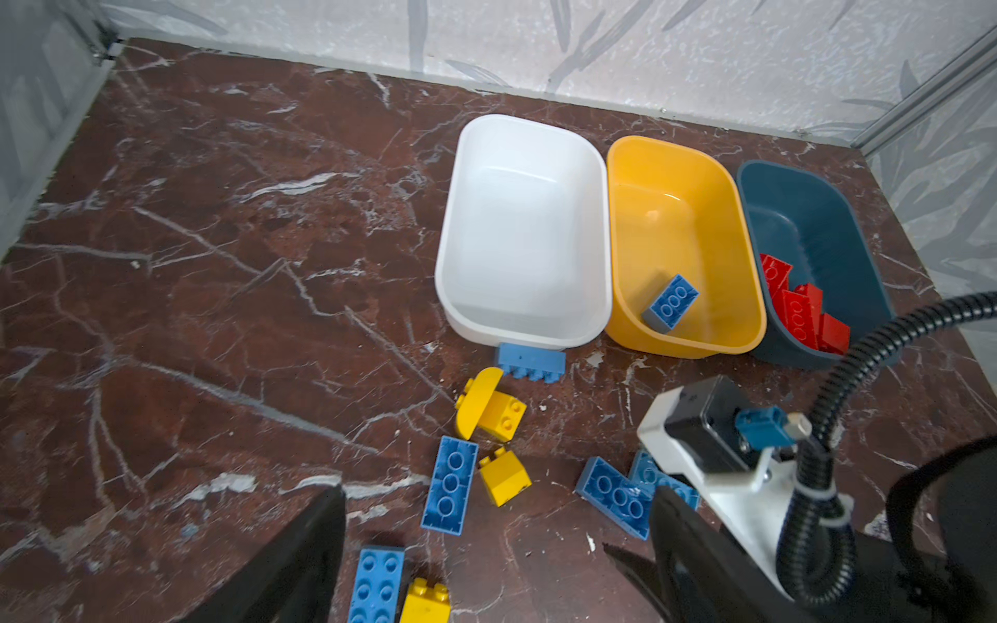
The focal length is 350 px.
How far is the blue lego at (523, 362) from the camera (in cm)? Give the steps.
Real size ≈ 6.6 cm
Edges: (496, 358), (565, 369)
Size in pixels = sqrt((565 - 496)^2 + (369 - 358)^2) = 70 px
Distance from the camera = focal length * real size / size in pixels = 350 * 6.6 / 70 = 33.0 cm
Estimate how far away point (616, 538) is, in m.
0.31
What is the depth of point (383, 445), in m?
0.31
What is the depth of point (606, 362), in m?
0.37
